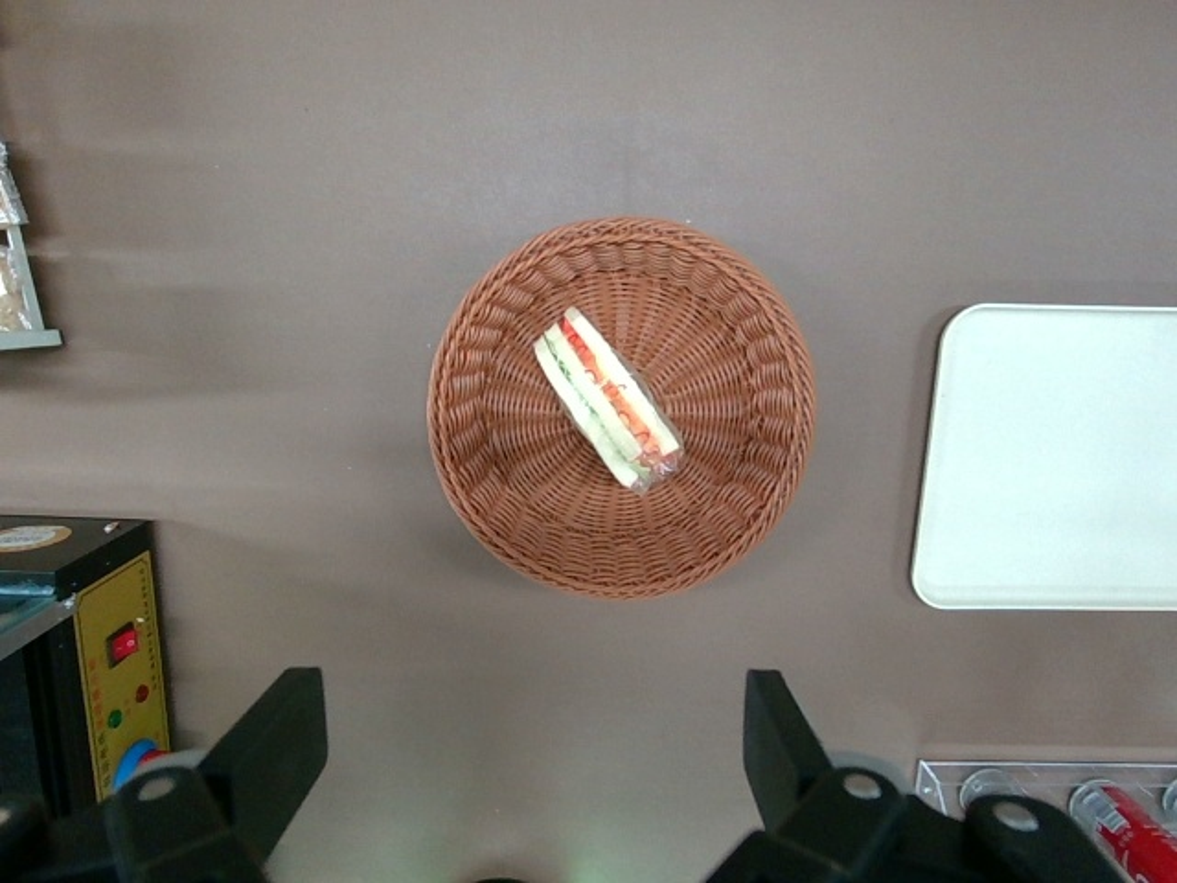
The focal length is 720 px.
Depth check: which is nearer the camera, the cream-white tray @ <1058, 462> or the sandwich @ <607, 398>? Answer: Comparing the cream-white tray @ <1058, 462> and the sandwich @ <607, 398>, the smaller distance from the camera belongs to the sandwich.
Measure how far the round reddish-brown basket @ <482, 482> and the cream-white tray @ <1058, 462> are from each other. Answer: The straight-line distance between the round reddish-brown basket @ <482, 482> and the cream-white tray @ <1058, 462> is 19.2 inches.
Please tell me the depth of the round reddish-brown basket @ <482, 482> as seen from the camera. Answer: The camera's distance to the round reddish-brown basket @ <482, 482> comes out to 22.4 inches.
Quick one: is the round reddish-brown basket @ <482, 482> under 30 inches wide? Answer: yes
